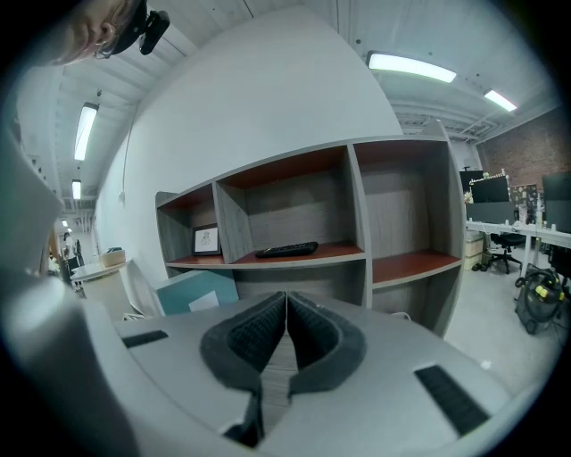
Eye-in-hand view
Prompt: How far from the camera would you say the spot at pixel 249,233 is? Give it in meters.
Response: 0.405 m

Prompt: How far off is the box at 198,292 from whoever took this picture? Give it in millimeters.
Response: 296 mm

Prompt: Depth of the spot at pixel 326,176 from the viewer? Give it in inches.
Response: 13.6 in

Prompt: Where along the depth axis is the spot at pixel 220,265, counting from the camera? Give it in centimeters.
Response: 30.4 cm

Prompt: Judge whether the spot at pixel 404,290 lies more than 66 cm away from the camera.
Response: No

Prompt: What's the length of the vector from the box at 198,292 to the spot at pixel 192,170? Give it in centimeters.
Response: 48.5 cm

